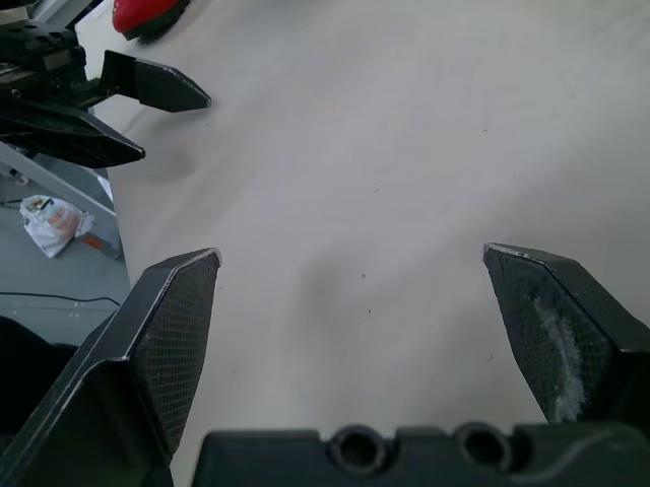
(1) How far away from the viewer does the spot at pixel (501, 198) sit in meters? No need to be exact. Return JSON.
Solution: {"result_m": 0.13}
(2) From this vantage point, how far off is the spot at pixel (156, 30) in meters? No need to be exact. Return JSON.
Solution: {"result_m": 0.37}
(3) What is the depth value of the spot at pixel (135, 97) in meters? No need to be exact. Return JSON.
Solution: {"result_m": 0.27}
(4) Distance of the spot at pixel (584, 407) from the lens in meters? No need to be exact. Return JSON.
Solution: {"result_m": 0.06}
